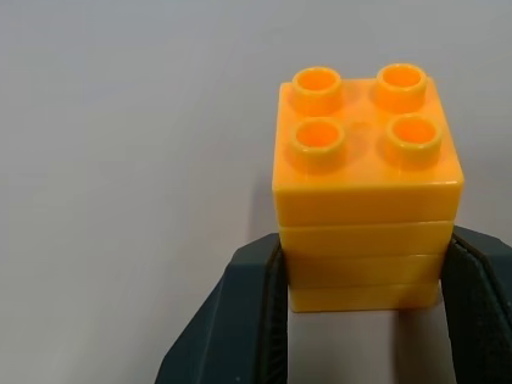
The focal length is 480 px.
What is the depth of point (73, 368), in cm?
9.1
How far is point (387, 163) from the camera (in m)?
0.081
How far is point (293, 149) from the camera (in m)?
0.079
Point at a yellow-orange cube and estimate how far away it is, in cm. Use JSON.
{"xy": [365, 189], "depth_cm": 7.8}
